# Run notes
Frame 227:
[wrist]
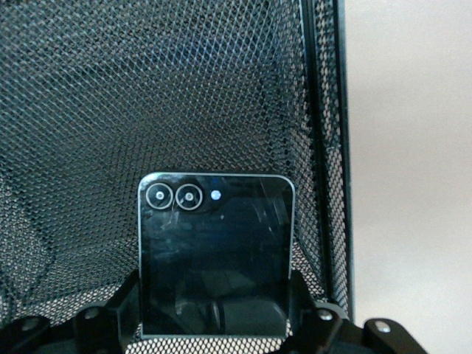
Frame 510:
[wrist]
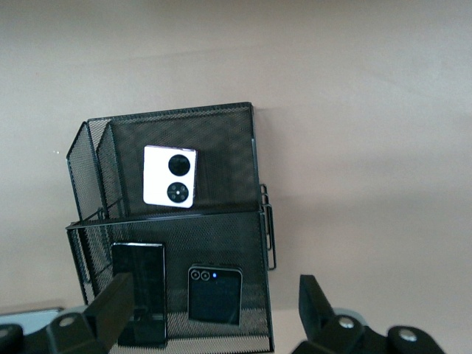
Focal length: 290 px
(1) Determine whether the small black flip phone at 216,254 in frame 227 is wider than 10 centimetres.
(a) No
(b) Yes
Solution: (a)
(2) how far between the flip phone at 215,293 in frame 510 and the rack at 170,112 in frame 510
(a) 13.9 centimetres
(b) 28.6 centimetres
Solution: (b)
